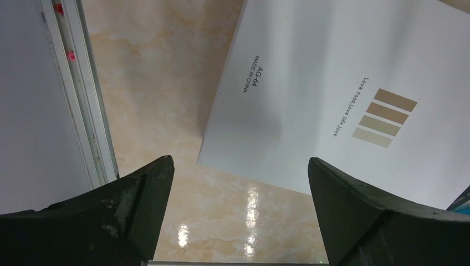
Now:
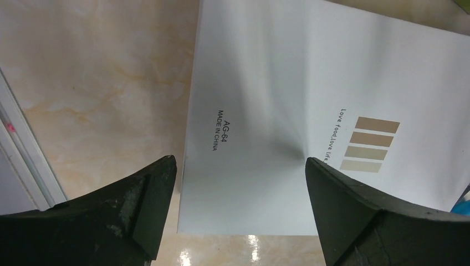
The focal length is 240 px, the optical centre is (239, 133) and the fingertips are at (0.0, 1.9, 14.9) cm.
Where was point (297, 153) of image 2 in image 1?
[315, 110]
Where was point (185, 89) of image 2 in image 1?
[227, 40]
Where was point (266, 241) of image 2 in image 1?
[270, 203]
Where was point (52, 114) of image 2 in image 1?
[111, 42]
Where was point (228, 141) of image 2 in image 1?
[257, 85]
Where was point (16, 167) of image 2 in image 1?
[67, 91]
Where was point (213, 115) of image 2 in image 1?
[250, 59]
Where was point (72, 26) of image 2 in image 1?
out of view
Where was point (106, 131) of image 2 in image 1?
[152, 66]
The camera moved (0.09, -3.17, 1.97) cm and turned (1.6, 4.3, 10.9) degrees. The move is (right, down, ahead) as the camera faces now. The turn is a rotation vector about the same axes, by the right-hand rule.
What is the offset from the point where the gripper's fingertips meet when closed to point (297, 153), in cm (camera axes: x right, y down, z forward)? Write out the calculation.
Same point in image 1: (315, 110)
Lens distortion: small
Without the rotation = (315, 110) rotated by (-1.6, -4.3, -10.9) degrees = (291, 105)
Disparity in y = 105 − 153 = -48 px
Pixels from centre = 105 − 133 = -28 px
Depth = (focal length × move down − pixels from centre × move ahead) ÷ disparity = (240 × (-3.17) − (-28) × 1.97) ÷ (-48) = (-760.8 − (-55.16)) ÷ (-48) = -705.64 ÷ (-48) = 14.7 cm
Right of the camera = (x − centre x) × depth ÷ focal length = (297 − 239) × 14.7 ÷ 240 = 3.6 cm
Down from the camera = (y − centre y) × depth ÷ focal length = (153 − 133) × 14.7 ÷ 240 = 1.2 cm
From the fingertips = (right, down, depth) − fingertips = (3.6, 1.2, 14.7) − (0.0, 1.9, 14.9) = (3.6, -0.7, -0.2) cm
Is that point where the fingertips would close? maybe
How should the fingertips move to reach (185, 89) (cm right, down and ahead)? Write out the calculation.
Same point in image 1: (227, 40)
Lens distortion: small
Without the rotation = (227, 40) rotated by (-1.6, -4.3, -10.9) degrees = (192, 52)
Disparity in y = 52 − 89 = -37 px
Pixels from centre = 52 − 133 = -81 px
Depth = (focal length × move down − pixels from centre × move ahead) ÷ disparity = (240 × (-3.17) − (-81) × 1.97) ÷ (-37) = (-760.8 − (-159.57)) ÷ (-37) = -601.23 ÷ (-37) = 16.2 cm
Right of the camera = (x − centre x) × depth ÷ focal length = (185 − 239) × 16.2 ÷ 240 = -3.6 cm
Down from the camera = (y − centre y) × depth ÷ focal length = (89 − 133) × 16.2 ÷ 240 = -3.0 cm
From the fingertips = (right, down, depth) − fingertips = (-3.6, -3.0, 16.2) − (0.0, 1.9, 14.9) = (-3.6, -4.9, 1.3) cm
Is that point where the fingertips would close? no
